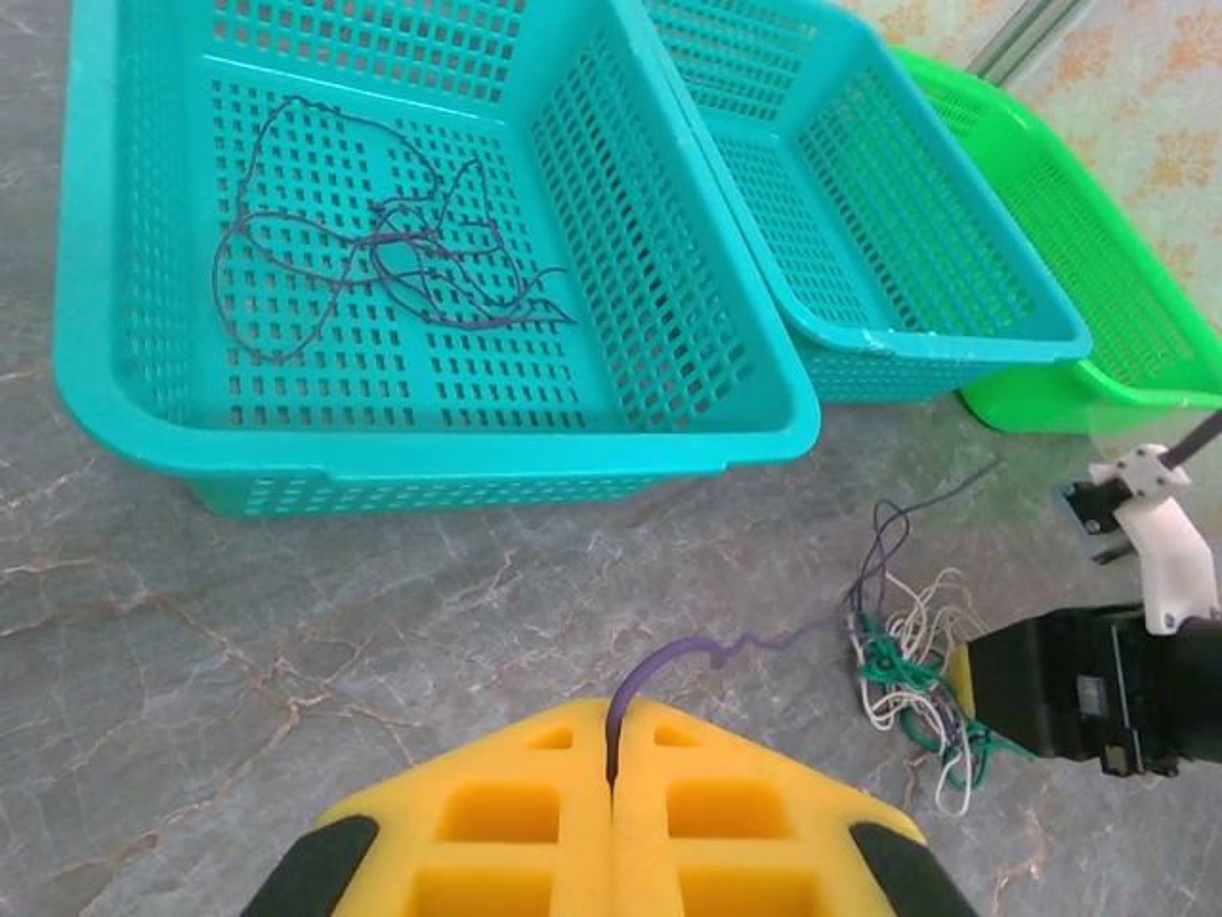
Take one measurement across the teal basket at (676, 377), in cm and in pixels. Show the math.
True size ≈ 26.0 cm
Edge pixels: (60, 257), (749, 257)
Apparent size = 749 − 60 = 689 px
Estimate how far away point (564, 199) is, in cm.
44.5
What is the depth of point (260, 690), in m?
0.26
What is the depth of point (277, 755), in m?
0.25
